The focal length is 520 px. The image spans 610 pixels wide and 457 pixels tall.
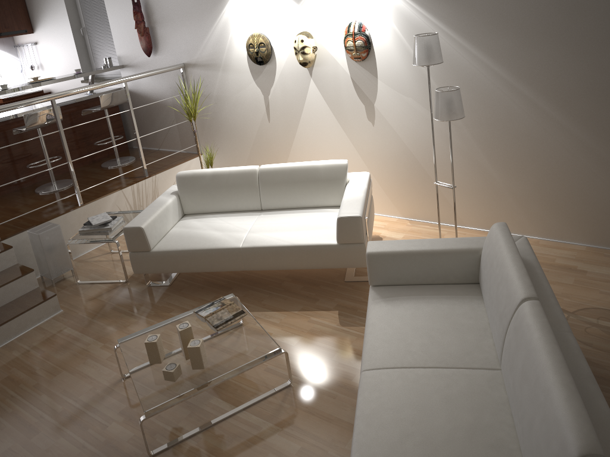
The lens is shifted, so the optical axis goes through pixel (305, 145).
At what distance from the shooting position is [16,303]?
3830mm

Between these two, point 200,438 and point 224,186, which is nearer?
point 200,438

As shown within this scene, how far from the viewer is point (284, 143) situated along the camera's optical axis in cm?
522

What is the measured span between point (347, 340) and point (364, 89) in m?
2.15

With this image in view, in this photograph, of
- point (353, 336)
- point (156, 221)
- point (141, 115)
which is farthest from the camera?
point (141, 115)

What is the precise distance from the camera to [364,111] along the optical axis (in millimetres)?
4563

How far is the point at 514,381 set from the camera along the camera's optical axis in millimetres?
1934

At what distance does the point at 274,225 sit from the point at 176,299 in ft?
2.98

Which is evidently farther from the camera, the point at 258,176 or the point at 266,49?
the point at 266,49

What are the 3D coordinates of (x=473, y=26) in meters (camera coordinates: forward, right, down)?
(3.81, 1.23, -0.87)

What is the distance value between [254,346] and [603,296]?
85.0 inches

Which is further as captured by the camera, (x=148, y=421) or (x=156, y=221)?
(x=156, y=221)

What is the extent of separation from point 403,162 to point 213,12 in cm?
243

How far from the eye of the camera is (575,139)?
3637mm

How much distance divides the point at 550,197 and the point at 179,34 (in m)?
3.97

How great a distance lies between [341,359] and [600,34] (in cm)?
261

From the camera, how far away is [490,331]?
2.44 meters

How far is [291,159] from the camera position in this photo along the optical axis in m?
5.23

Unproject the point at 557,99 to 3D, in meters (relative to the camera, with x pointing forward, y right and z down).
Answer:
(3.62, 1.76, -0.32)

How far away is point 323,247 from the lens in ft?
11.7

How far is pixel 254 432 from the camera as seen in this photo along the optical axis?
2.56 m

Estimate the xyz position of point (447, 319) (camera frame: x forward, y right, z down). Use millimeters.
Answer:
(2564, 698, 860)

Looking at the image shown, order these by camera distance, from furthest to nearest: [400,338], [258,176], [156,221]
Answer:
[258,176] → [156,221] → [400,338]
